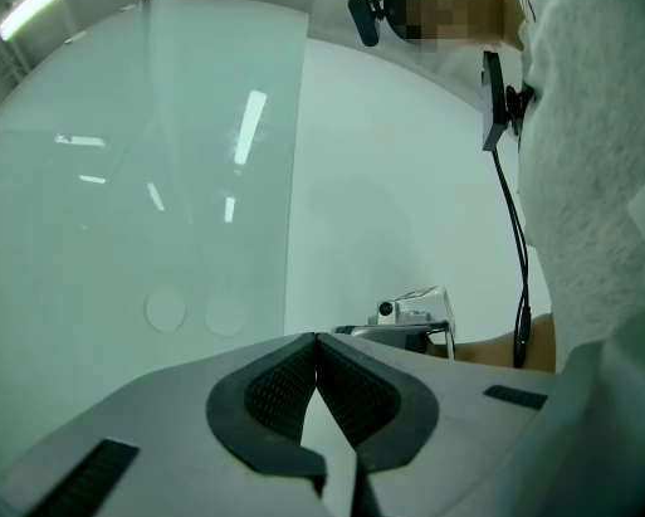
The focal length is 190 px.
deeper of the surface at x=405, y=127 and the surface at x=385, y=219: The surface at x=405, y=127.
distance from the surface at x=369, y=248 to the surface at x=484, y=201: 0.560 m.
which nearer the surface at x=369, y=248 vs the surface at x=291, y=354: The surface at x=291, y=354.
camera-to-surface at x=484, y=201 distance: 0.594 m.
the surface at x=189, y=328 camera depth: 0.344 m.
the surface at x=233, y=186 depth (from camera): 0.429 m.
